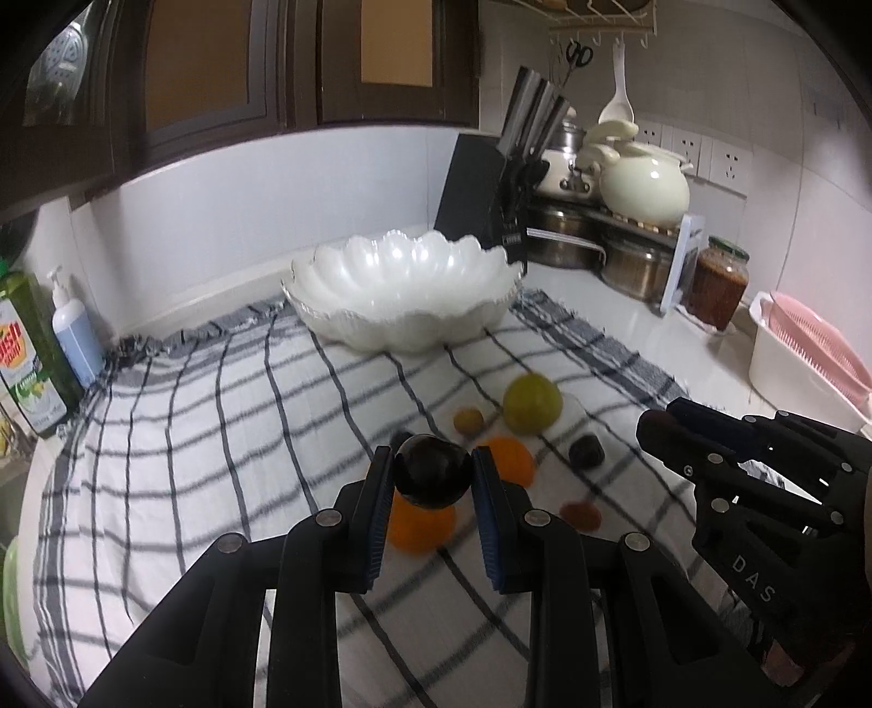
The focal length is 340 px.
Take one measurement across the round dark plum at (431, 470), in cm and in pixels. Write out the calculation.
Real size ~ 2.5 cm
Edges: (420, 507), (442, 439)
Size in the image = sqrt((442 - 420)**2 + (507 - 439)**2) = 71 px
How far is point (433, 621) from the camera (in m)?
0.149
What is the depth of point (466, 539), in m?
0.192
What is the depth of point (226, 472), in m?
0.224
